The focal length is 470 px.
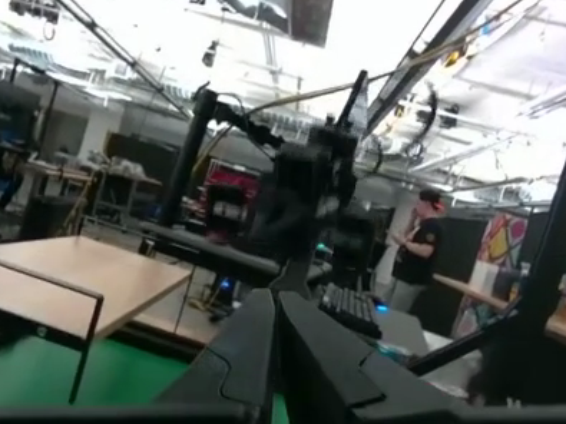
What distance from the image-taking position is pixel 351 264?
1.575ft

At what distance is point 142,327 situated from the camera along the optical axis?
2.559 ft

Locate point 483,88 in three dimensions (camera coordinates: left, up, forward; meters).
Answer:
(-2.003, 1.246, 4.956)

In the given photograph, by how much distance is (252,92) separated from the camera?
4999 millimetres

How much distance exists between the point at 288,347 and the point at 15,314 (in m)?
0.317

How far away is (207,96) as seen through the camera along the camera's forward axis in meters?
1.264

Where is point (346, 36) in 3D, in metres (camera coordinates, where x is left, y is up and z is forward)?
(-0.556, 1.593, 4.357)

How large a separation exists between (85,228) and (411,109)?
3.789 metres

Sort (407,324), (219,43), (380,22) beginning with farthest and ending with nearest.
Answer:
(219,43) > (380,22) > (407,324)

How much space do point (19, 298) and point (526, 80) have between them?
514.5 cm

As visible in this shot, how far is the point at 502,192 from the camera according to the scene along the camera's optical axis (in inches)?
201.96

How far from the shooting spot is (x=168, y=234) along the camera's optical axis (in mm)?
1207

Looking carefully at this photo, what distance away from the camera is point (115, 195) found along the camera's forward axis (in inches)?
201.99

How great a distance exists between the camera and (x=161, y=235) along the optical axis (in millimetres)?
1217

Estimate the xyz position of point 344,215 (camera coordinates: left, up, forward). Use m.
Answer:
(-0.062, -0.004, 0.488)

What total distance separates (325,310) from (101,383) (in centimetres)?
62.1

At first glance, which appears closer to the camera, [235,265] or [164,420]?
[164,420]

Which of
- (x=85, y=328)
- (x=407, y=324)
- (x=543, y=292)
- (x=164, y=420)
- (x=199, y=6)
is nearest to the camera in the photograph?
(x=164, y=420)

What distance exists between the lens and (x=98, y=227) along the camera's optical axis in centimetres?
500.5

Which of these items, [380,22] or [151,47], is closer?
[380,22]

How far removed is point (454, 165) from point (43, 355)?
515.5cm

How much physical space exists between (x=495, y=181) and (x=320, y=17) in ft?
8.580

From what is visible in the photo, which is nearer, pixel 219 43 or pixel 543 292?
pixel 543 292
